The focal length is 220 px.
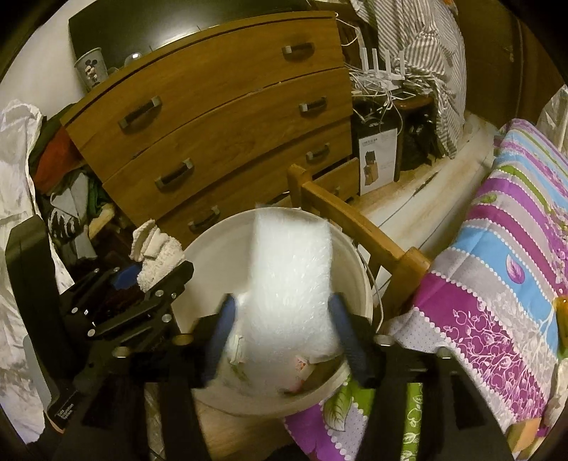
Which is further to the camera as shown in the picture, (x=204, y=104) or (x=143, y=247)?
(x=204, y=104)

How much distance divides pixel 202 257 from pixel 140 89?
40.4 cm

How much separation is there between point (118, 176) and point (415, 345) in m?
0.629

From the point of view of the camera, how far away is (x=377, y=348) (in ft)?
0.226

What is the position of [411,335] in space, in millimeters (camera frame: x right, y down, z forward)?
(132, 96, 182)

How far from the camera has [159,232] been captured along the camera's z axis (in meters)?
0.175

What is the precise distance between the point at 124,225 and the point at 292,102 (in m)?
0.612

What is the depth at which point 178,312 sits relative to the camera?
0.256 m

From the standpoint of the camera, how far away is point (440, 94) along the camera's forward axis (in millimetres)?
672

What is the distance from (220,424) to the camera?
43.5 cm

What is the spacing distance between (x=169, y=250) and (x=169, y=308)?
2.24 inches

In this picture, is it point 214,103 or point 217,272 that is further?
point 214,103

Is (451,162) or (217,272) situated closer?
(217,272)

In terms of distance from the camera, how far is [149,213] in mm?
504

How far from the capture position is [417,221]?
845 millimetres

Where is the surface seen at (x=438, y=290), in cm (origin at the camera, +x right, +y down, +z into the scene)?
(18.4, 5.8, 20.7)

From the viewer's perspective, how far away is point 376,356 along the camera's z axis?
2.59 inches
